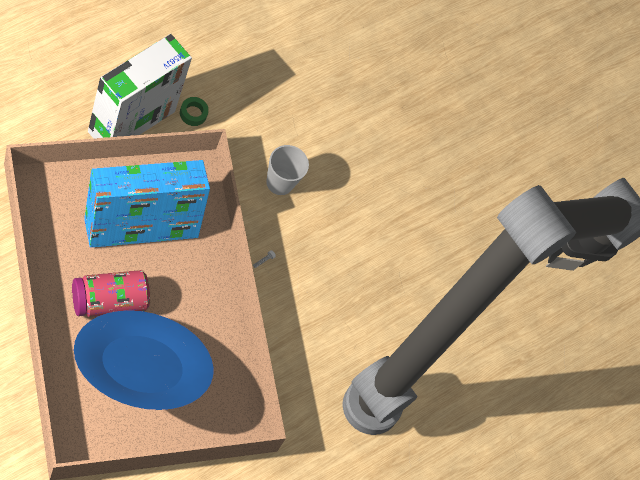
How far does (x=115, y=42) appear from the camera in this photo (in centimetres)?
339.1

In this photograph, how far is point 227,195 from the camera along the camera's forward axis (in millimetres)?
3287

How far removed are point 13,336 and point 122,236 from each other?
0.865ft

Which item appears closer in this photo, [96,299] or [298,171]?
[96,299]

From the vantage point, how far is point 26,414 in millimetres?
3052

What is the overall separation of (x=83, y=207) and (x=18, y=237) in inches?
6.14

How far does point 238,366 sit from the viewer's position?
3173 mm

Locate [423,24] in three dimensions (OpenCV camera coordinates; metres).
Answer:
(0.207, -0.431, 3.566)

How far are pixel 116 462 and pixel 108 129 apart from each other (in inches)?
24.29

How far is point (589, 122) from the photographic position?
3559 millimetres

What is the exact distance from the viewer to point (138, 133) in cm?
331.0

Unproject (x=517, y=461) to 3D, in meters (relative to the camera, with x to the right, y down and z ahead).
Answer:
(0.357, 0.400, 3.221)

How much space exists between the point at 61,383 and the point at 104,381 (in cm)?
13.9

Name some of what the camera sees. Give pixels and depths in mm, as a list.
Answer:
- tile (565, 263): 3149 mm

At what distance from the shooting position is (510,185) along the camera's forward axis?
345.7cm

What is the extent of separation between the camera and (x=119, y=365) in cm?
302.9

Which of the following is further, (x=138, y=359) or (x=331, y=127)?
(x=331, y=127)

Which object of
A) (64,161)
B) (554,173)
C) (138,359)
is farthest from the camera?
(554,173)
